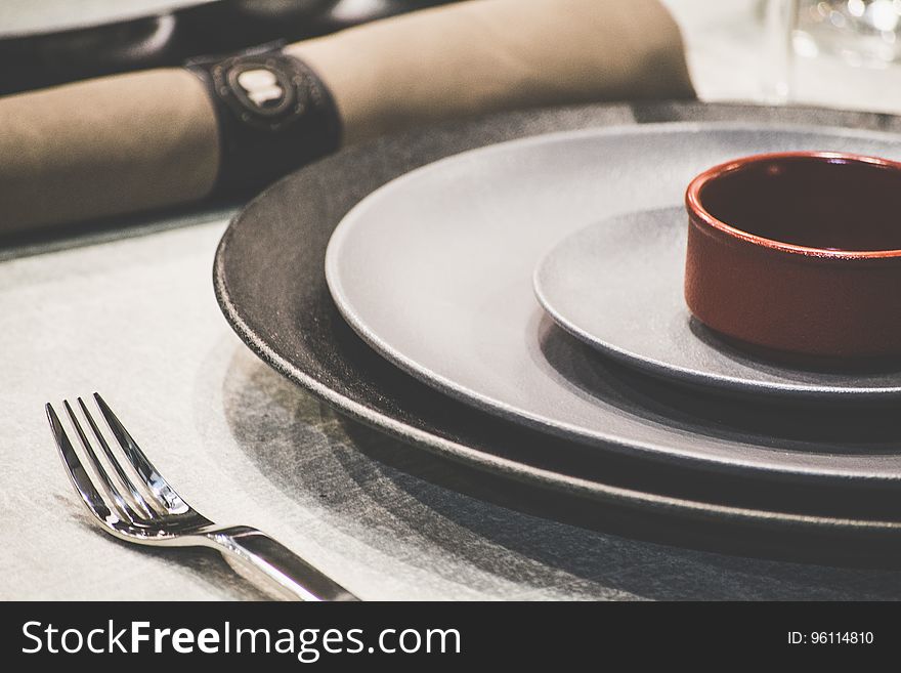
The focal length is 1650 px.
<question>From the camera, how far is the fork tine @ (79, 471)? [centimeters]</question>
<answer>The camera is 43.8 cm from the fork tine @ (79, 471).</answer>
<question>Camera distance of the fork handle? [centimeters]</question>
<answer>About 39.7 cm.</answer>
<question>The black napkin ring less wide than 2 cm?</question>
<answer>no</answer>
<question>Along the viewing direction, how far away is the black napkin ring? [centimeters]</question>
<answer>It's 64.1 cm away.</answer>
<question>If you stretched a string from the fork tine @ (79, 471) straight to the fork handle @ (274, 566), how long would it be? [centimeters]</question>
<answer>Just about 7.2 cm.</answer>
